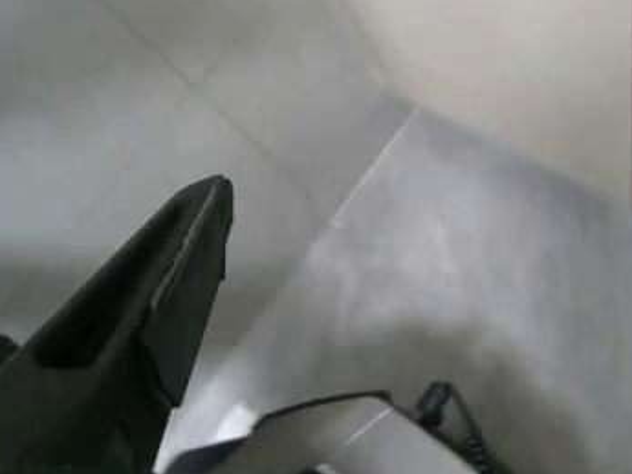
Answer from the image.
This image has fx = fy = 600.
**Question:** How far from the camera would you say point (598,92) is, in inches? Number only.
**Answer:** 16.6

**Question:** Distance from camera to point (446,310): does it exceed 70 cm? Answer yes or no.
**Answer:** yes

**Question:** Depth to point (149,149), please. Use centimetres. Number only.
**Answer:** 69.7

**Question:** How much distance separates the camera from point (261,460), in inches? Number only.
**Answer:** 29.1

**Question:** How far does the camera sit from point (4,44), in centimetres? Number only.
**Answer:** 55.7

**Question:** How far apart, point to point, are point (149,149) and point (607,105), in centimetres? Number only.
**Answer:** 48.3

